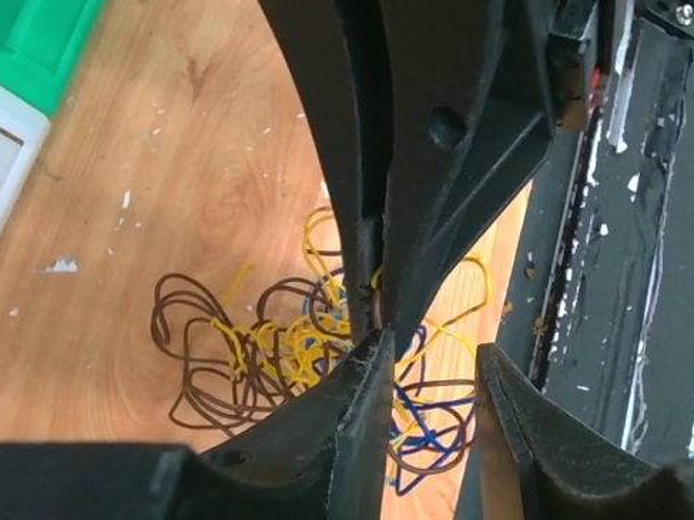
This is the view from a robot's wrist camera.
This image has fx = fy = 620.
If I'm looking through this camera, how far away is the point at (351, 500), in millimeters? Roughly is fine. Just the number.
81
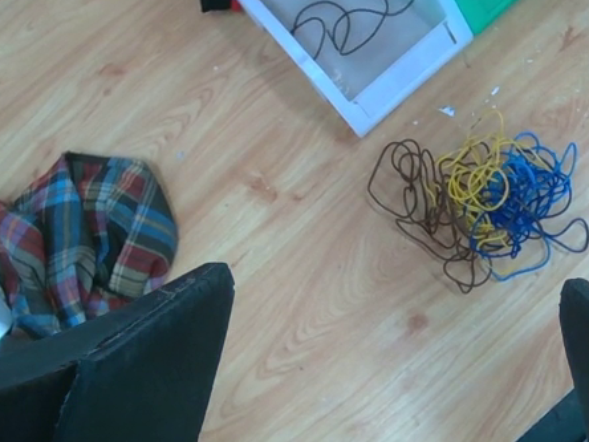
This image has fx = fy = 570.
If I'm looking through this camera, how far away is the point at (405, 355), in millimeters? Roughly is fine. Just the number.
444
